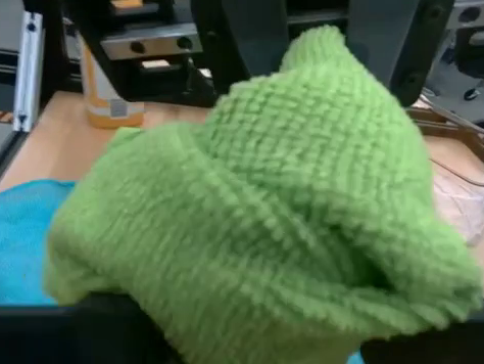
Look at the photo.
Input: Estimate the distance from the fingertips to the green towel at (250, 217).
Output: I estimate 58 millimeters.
